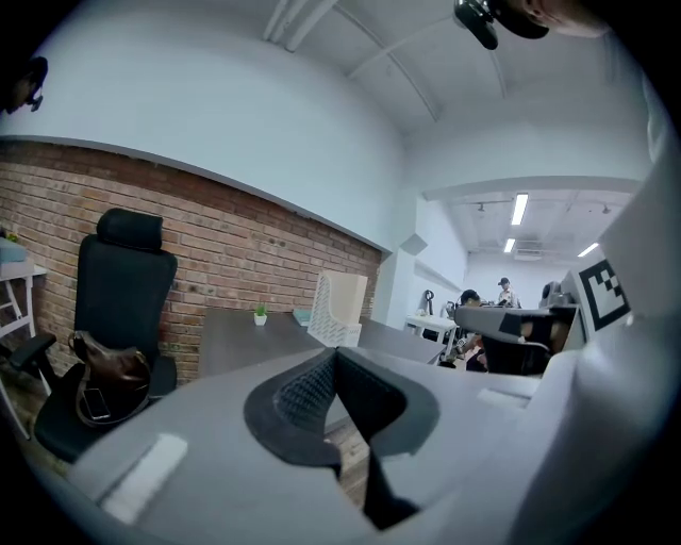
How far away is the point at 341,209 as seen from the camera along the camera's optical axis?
110.1 cm

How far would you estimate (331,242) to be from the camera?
1.228 metres

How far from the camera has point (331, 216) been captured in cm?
105.0

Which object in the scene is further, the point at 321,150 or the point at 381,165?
the point at 381,165

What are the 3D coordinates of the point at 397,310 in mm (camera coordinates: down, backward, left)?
(422, -1593, -633)

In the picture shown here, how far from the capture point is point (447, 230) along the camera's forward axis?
2916 mm

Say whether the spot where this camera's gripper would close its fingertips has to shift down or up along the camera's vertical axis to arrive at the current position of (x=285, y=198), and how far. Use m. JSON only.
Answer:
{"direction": "up", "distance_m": 0.458}

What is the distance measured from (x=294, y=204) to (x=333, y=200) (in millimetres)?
296

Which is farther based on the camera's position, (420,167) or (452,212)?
(452,212)

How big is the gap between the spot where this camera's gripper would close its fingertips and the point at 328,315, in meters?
0.588

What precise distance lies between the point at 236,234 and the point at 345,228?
71.9 cm

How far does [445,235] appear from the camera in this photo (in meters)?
2.824

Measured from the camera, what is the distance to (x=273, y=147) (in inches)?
29.71

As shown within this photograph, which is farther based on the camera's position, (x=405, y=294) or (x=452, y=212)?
(x=452, y=212)

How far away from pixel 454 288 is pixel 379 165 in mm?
4190

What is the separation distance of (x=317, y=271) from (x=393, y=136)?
72.21 inches

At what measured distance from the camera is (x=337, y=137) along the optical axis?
103.0 cm

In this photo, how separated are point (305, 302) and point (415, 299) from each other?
195.1 cm

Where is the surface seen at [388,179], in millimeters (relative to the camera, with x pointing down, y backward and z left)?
(-928, -1466, -529)

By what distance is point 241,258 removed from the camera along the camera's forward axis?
825 millimetres

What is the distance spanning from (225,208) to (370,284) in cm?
136.4

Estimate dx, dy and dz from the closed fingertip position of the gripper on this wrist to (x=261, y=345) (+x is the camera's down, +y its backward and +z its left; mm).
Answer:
(223, -413, 285)

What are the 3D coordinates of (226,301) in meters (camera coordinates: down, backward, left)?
(0.177, -0.783, 0.619)

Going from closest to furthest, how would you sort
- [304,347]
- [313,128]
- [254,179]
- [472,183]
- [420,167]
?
[304,347] → [254,179] → [313,128] → [472,183] → [420,167]

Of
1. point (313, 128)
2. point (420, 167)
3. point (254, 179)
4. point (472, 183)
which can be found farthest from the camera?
point (420, 167)

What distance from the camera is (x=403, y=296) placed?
5.420 feet

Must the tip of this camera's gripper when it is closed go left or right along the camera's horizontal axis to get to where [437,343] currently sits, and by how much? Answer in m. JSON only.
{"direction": "right", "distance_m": 0.649}
